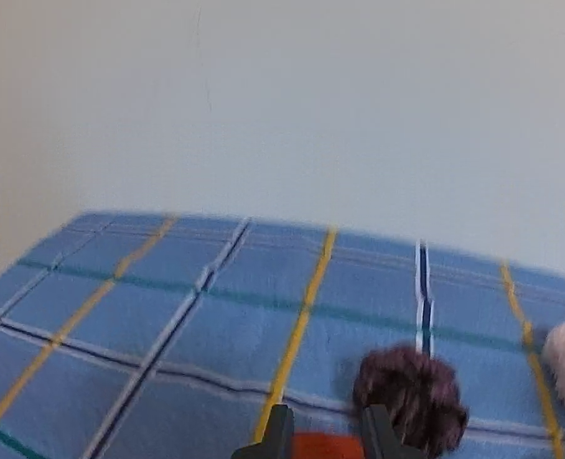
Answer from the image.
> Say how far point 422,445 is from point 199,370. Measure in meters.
Straight line: 0.125 meters.
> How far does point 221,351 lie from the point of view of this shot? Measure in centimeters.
21.4 centimeters or so.
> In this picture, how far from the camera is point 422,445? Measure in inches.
The camera is 5.2 inches from point 422,445.
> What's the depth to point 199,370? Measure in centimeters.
Roughly 20.0 centimeters.
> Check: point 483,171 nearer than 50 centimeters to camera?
Yep.
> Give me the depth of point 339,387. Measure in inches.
Looks like 7.4 inches.
